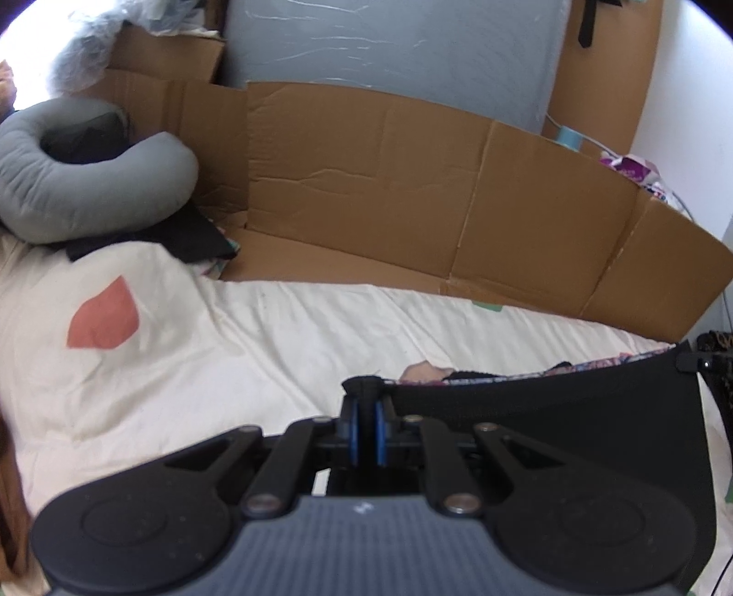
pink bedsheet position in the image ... not in this picture
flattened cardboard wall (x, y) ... 412,193
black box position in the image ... not found
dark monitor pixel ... not visible
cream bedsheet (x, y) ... 229,358
